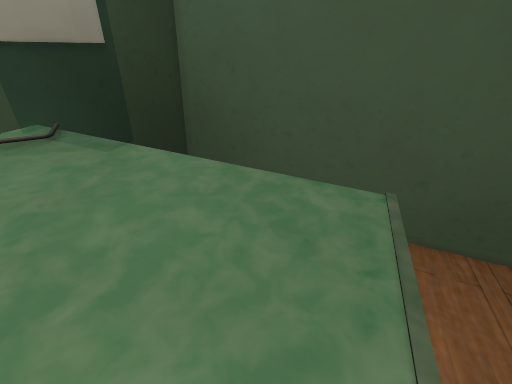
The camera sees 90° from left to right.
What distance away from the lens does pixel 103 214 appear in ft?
1.208

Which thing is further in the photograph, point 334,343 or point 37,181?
point 37,181

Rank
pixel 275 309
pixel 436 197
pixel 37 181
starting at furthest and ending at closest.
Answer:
pixel 436 197, pixel 37 181, pixel 275 309

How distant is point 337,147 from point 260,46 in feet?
2.167

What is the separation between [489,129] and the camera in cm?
113.3

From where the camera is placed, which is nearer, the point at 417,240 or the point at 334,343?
the point at 334,343

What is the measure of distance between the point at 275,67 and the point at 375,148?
670 mm

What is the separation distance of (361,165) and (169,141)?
113.0 centimetres

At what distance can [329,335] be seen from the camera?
0.231m

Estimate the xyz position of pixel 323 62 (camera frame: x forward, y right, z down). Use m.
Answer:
(1.231, 0.327, -0.626)

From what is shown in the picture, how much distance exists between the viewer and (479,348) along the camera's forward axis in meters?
0.993

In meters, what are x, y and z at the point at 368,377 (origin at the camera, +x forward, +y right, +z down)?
(0.203, 0.090, 0.148)

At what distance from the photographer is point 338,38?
116.6 centimetres

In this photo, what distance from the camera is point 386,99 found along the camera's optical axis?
1213 millimetres

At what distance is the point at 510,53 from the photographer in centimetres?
99.9

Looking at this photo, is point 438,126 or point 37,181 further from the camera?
point 438,126

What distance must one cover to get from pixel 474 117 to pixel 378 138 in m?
0.389

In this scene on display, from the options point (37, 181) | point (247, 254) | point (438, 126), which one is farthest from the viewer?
point (438, 126)

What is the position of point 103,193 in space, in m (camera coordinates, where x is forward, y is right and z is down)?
(0.416, -0.249, 0.002)

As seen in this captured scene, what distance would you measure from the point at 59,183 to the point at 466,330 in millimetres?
1480

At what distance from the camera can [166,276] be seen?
27.9 cm

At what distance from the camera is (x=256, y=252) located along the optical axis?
0.317 metres

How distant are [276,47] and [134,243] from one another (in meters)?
1.259
